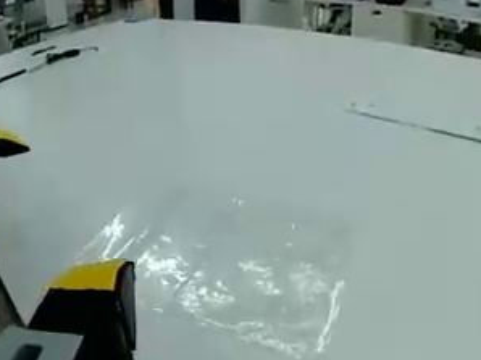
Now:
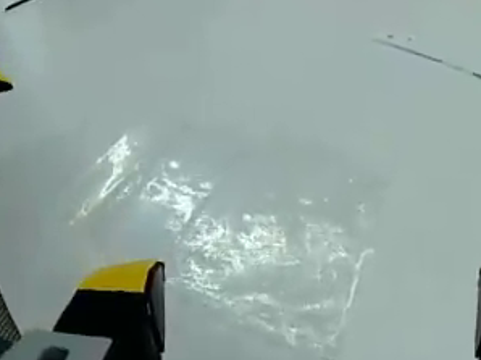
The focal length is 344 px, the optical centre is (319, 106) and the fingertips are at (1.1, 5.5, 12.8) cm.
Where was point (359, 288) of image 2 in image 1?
[334, 309]
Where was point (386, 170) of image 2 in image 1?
[354, 219]
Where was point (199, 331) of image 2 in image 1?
[198, 348]
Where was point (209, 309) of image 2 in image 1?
[206, 331]
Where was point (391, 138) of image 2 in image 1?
[358, 193]
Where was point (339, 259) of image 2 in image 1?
[317, 288]
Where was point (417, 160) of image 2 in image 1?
[381, 209]
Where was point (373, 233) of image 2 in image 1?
[345, 270]
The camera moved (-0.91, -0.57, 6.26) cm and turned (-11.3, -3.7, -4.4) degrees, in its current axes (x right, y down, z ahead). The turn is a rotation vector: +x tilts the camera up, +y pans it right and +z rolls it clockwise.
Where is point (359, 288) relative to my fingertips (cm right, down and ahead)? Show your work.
In image 1: (334, 309)
Lens distortion: too large to triangulate
Estimated depth ≈ 20.7 cm
Right of the camera ≈ 2.7 cm
Down from the camera ≈ 12.2 cm
Offset = (right, down, depth) − fingertips = (2.7, 12.2, 20.7) − (1.1, 5.5, 12.8) = (1.6, 6.7, 7.9) cm
Between the fingers? no
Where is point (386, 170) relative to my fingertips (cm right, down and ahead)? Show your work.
In image 1: (354, 219)
Lens distortion: too large to triangulate
Estimated depth ≈ 30.4 cm
Right of the camera ≈ 6.1 cm
Down from the camera ≈ 5.8 cm
Offset = (right, down, depth) − fingertips = (6.1, 5.8, 30.4) − (1.1, 5.5, 12.8) = (5.0, 0.3, 17.6) cm
Between the fingers? no
